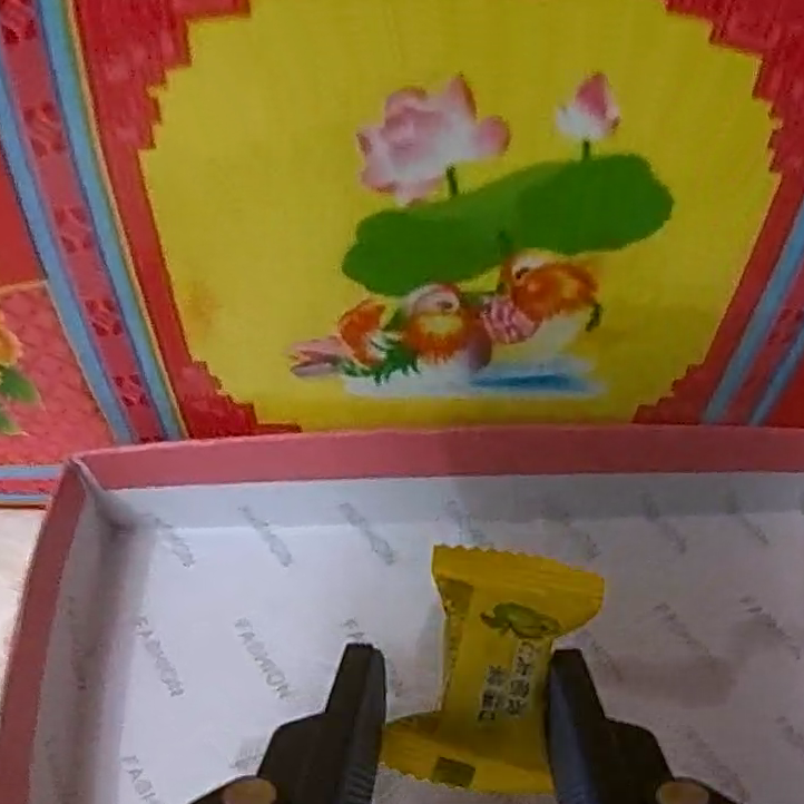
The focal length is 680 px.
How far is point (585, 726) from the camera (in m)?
0.095
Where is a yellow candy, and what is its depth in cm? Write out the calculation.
Pixel: (502, 673)
Edge pixels: (461, 788), (524, 553)
Span in the image = √((524 - 461)² + (788 - 553)²) = 243 px
True span ≈ 4.6 cm
Distance from the camera = focal length · true span / span in the image = 680 · 4.6 / 243 = 12.9 cm
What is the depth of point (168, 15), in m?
0.077
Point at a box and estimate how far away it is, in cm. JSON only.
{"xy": [40, 623], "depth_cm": 13.0}
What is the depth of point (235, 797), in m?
0.077
